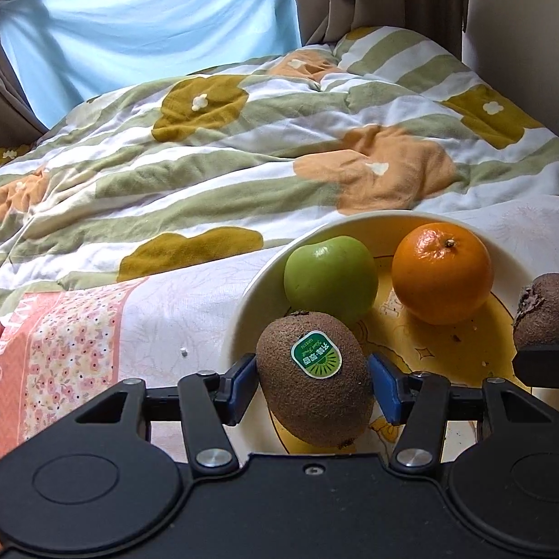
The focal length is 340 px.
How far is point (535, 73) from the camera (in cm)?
72.4
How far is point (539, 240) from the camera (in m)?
0.241
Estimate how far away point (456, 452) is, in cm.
15.8
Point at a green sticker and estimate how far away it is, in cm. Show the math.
Location: (315, 354)
Edge pixels: (301, 337), (334, 375)
Apparent size = sqrt((334 - 301)**2 + (375 - 337)**2) = 50 px
True size ~ 2.0 cm
Distance = focal length * true size / apparent size = 340 * 2.0 / 50 = 13.6 cm
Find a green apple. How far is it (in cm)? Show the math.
Location: (331, 276)
Edge pixels: (286, 262), (377, 289)
Apparent size = sqrt((377 - 286)**2 + (289 - 262)**2) = 95 px
True size ~ 5.3 cm
Distance = focal length * true size / apparent size = 340 * 5.3 / 95 = 19.0 cm
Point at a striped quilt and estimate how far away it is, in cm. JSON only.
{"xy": [217, 163], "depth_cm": 61.6}
